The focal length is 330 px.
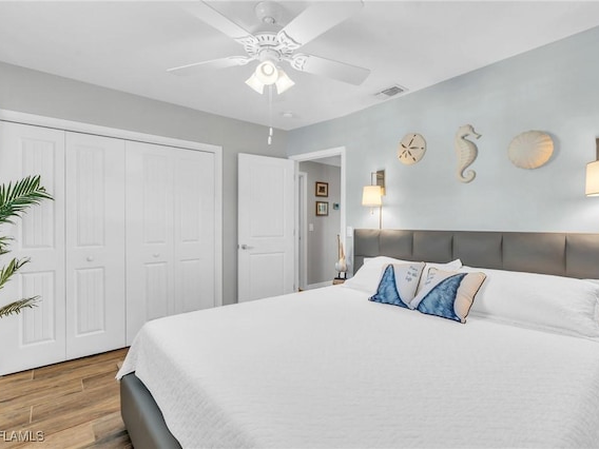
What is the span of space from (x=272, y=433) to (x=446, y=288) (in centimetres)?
152

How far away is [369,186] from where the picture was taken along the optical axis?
3452 millimetres

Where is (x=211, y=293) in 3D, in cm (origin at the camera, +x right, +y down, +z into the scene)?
(-101, 80, 382)

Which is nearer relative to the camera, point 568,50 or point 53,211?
point 568,50

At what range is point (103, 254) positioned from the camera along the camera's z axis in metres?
3.15

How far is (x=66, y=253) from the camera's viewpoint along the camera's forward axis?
2.97 metres

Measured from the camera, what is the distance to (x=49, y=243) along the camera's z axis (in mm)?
2890

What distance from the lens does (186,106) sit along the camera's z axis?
3.63 metres

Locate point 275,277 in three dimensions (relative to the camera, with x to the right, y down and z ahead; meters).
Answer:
(-0.30, 0.68, 4.19)

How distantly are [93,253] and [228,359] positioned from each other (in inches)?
91.6

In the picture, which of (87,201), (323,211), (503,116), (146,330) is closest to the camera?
(146,330)

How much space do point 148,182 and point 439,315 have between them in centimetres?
295

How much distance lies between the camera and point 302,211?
561cm

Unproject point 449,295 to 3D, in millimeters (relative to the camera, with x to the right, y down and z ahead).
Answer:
(943, 446, 2027)

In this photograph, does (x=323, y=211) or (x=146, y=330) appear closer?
(x=146, y=330)

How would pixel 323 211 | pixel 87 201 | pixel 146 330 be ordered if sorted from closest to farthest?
pixel 146 330
pixel 87 201
pixel 323 211

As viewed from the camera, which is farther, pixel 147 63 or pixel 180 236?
pixel 180 236

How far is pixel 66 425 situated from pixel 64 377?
30.6 inches

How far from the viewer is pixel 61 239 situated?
2.94m

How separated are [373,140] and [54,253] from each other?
3188 millimetres

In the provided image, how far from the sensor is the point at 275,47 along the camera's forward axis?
1960 millimetres

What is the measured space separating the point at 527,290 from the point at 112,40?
125 inches

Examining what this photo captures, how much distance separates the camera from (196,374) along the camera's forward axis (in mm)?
1346
